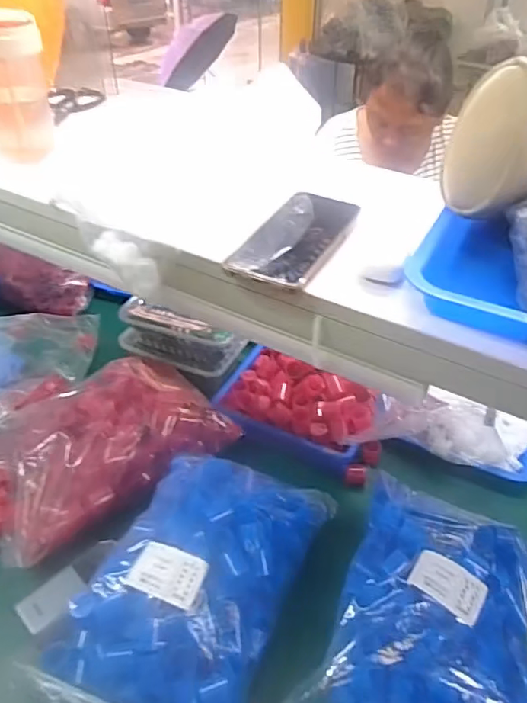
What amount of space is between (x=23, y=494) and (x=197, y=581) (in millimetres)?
302

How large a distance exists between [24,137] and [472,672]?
0.78 meters

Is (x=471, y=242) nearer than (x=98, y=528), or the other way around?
(x=471, y=242)

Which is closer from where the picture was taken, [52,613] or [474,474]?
[52,613]

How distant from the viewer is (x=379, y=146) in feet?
3.80

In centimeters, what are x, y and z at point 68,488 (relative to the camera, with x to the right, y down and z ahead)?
(-25.7, 18.1, 72.9)

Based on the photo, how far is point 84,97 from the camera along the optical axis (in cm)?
81.2

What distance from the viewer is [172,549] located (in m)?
0.60

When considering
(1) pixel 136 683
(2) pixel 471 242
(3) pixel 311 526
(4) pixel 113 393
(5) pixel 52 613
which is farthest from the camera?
(4) pixel 113 393

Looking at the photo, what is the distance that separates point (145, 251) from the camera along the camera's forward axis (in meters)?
0.51

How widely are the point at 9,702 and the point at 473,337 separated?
2.118 ft

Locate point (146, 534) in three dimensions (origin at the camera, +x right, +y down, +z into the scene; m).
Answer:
(-0.135, 0.213, 0.636)

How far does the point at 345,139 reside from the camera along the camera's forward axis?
1253 millimetres

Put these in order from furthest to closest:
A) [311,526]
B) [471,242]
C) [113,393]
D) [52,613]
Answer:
[113,393], [311,526], [52,613], [471,242]

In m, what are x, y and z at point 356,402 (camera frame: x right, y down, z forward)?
(0.145, 0.080, 0.821)

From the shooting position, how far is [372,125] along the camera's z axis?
1.14m

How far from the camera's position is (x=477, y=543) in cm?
62.2

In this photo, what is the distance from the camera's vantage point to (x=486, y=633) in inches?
22.54

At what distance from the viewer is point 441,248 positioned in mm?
464

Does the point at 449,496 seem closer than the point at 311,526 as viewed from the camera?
No

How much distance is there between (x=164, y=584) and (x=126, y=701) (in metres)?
0.12

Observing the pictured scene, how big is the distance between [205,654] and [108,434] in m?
0.33

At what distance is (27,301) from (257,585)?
776 mm
